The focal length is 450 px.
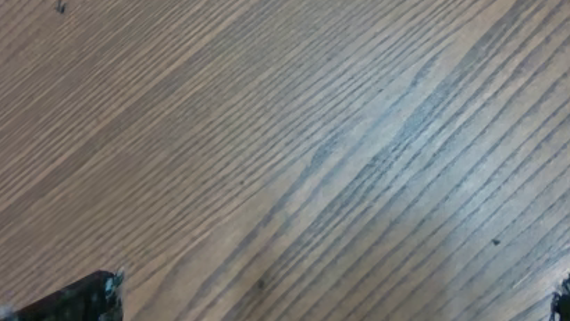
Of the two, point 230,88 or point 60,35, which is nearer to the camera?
point 230,88

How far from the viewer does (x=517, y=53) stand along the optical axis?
228mm

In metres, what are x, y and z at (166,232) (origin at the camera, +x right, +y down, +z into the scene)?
(-0.065, 0.040, 0.266)

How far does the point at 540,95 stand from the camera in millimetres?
222

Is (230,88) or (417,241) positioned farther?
(230,88)

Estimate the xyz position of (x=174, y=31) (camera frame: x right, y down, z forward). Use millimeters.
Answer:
(-66, -79, 284)

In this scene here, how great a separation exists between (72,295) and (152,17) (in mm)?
235

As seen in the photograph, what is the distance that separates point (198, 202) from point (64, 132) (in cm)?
9.8

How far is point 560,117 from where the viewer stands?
218 mm

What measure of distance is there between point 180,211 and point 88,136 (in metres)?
0.076

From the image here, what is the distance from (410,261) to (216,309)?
107 millimetres

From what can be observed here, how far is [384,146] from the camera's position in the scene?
241 mm

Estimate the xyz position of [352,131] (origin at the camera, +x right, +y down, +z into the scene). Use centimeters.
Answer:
(3.8, -1.6, 24.6)

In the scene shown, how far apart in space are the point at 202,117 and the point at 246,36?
0.054 m

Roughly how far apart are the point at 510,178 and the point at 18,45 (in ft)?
1.024

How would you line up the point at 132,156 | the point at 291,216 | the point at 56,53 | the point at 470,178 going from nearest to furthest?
the point at 470,178 → the point at 291,216 → the point at 132,156 → the point at 56,53

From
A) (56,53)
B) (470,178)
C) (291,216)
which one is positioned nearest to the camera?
(470,178)

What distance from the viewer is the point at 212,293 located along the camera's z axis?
255 millimetres

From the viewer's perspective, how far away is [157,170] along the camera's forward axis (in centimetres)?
27.3

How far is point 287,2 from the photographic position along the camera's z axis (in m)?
0.267

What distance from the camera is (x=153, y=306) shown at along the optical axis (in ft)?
0.860

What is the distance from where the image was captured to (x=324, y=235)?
9.56 inches

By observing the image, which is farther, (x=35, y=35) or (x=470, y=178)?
(x=35, y=35)
